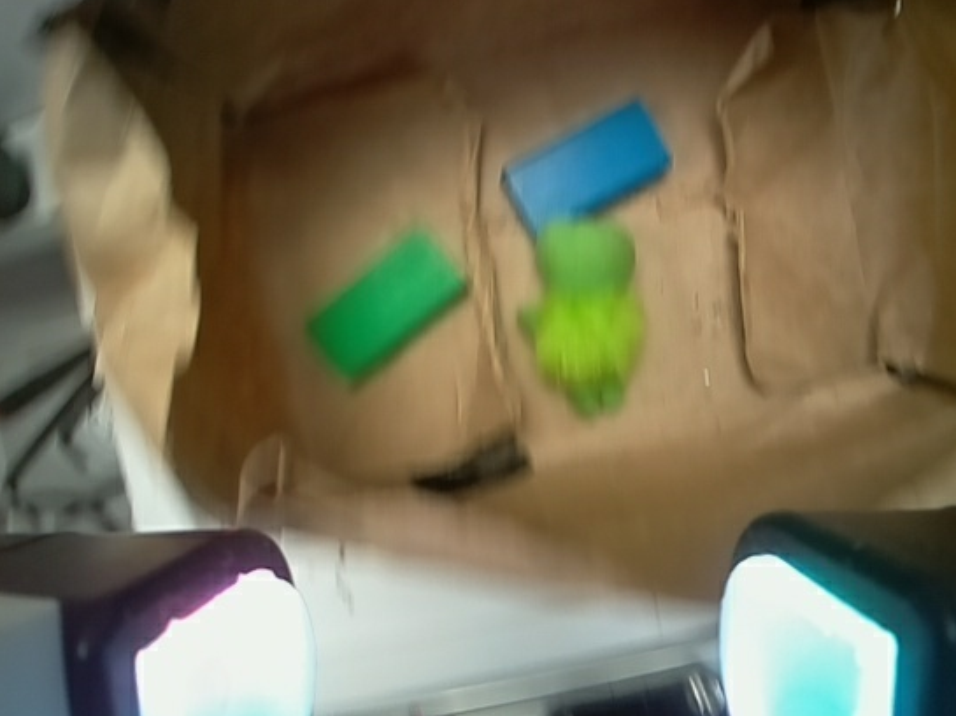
From the look of it, the blue block @ column 588, row 164 is 23.4 centimetres from the camera.
The longest side of the green block @ column 386, row 304 is approximately 6.5 centimetres.
The estimated length of the blue block @ column 588, row 164 is 6.6 centimetres.
Measured across, the green block @ column 386, row 304 comes to 3.4 centimetres.
The true width of the blue block @ column 588, row 164 is 3.3 centimetres.
Measured point to point, the green block @ column 386, row 304 and the yellow-green plush toy @ column 585, row 315 are 8.0 centimetres apart.
